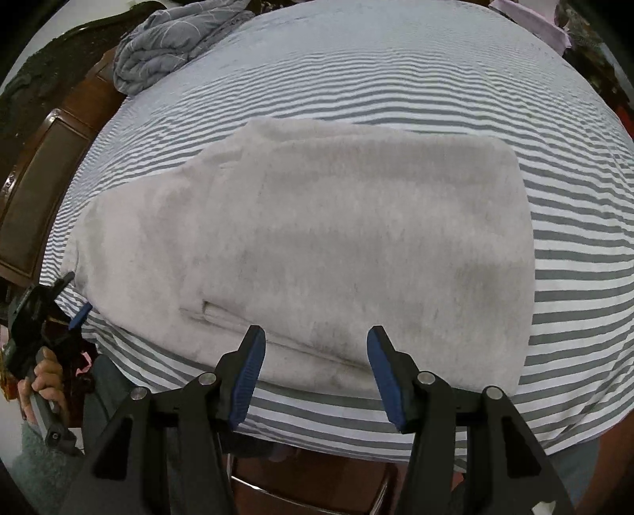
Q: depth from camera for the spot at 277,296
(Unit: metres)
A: 0.18 metres
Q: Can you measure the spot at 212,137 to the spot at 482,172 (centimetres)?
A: 32 centimetres
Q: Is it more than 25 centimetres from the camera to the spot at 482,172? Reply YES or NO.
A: NO
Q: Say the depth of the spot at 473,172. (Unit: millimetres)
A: 159 millimetres
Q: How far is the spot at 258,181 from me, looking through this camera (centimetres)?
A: 21 centimetres
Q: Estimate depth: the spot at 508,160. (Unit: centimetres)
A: 15 centimetres
